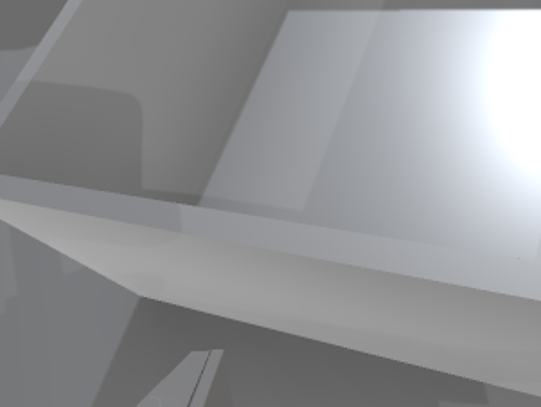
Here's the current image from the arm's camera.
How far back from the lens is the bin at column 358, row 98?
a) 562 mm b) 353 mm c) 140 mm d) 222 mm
d
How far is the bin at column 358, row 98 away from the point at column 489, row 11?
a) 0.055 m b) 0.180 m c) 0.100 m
a
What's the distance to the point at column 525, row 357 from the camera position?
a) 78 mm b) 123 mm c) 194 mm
b
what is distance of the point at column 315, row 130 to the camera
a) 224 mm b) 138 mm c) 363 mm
a
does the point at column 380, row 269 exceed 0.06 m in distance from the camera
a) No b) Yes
b
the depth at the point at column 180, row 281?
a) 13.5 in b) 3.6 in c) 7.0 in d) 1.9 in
c
